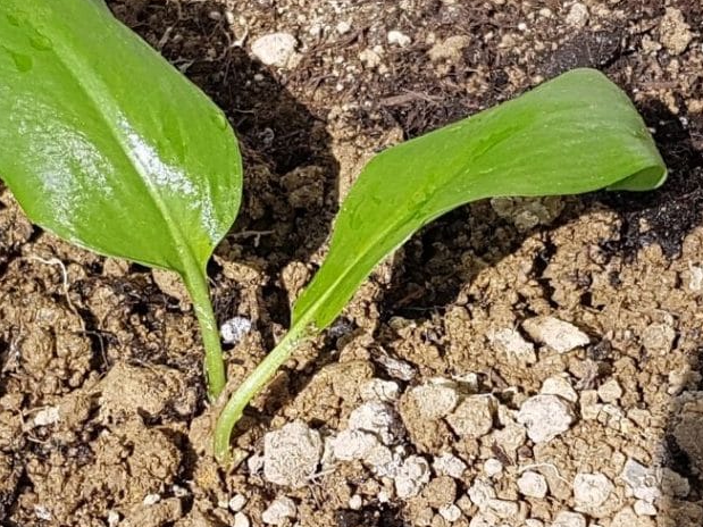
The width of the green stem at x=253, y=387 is 4mm.
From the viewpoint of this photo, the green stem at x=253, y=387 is 378mm away.
